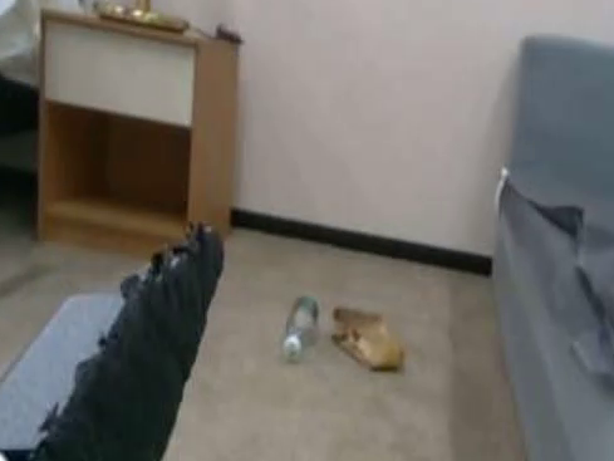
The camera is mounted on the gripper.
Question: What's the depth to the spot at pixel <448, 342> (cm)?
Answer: 143.1 cm

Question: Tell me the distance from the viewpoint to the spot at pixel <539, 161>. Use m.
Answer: 1.658 m

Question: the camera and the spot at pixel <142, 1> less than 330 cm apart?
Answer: yep

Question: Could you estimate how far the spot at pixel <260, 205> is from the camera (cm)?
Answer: 199.6 cm

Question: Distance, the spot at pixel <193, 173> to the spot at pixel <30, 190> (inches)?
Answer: 27.7 in

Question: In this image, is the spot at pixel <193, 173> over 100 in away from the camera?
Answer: nope

